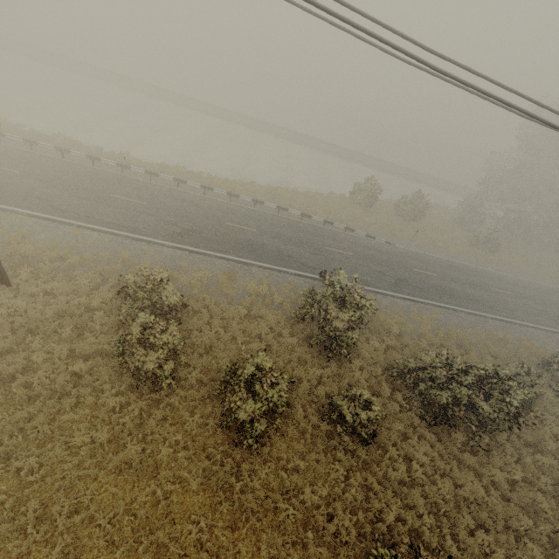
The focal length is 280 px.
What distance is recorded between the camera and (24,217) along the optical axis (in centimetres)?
1435

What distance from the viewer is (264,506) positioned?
326 inches

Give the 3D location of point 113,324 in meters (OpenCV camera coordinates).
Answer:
(-6.67, 1.81, 11.27)

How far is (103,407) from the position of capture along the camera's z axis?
28.2 feet

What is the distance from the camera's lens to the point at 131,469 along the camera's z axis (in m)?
8.16

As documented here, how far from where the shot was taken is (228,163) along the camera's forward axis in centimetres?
3075

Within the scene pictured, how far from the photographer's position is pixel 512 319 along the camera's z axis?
67.5 feet

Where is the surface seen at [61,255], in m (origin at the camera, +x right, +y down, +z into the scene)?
(-10.39, -1.15, 13.33)

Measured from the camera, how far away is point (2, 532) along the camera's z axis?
6332 millimetres

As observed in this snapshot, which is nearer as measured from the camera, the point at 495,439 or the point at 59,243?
the point at 495,439

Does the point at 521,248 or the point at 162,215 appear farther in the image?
the point at 521,248

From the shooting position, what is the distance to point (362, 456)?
1006 centimetres

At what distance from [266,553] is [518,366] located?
14520mm

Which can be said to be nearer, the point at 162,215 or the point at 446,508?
the point at 446,508

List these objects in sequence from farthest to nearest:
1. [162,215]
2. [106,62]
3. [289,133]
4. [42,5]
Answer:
1. [42,5]
2. [106,62]
3. [289,133]
4. [162,215]

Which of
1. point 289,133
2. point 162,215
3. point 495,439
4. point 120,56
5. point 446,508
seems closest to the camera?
point 446,508

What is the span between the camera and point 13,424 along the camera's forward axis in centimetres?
785

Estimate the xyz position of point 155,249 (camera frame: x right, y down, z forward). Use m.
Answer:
(-6.89, -1.68, 15.59)
